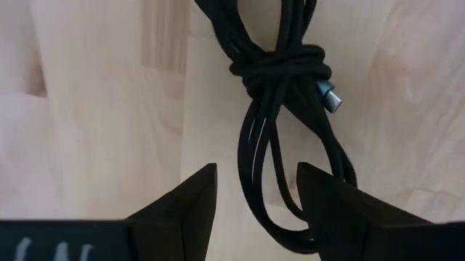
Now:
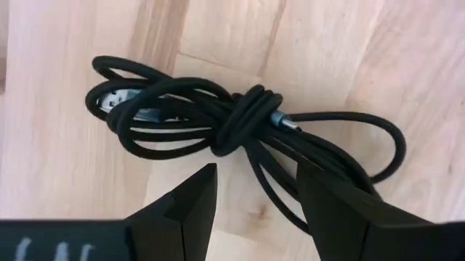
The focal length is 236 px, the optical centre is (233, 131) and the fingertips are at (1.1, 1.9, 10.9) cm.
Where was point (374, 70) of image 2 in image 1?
[405, 19]
